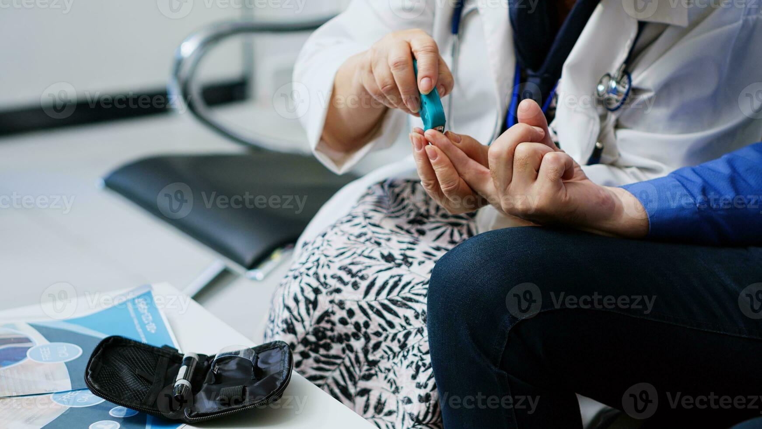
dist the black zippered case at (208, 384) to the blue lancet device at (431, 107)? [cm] About 35.7 centimetres.
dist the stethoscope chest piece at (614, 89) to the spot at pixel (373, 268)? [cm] About 34.9 centimetres.
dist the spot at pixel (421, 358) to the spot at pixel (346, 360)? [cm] About 10.9 centimetres.
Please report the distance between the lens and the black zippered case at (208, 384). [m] About 0.826 metres.
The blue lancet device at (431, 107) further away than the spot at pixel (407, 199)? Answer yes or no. No.
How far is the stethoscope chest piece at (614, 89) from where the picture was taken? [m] About 1.034 metres.
